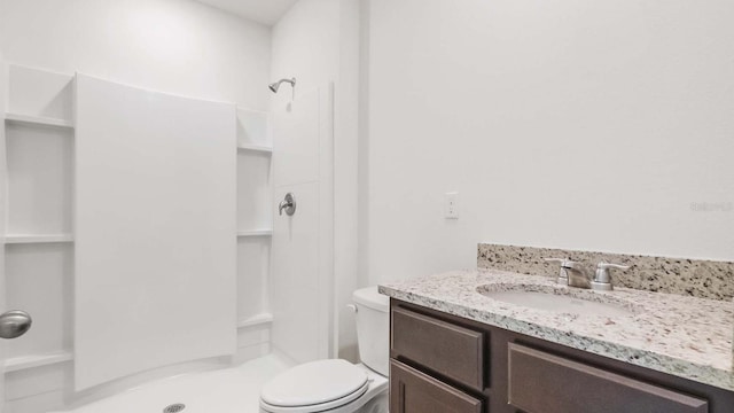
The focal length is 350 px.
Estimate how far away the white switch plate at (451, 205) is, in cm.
149.3
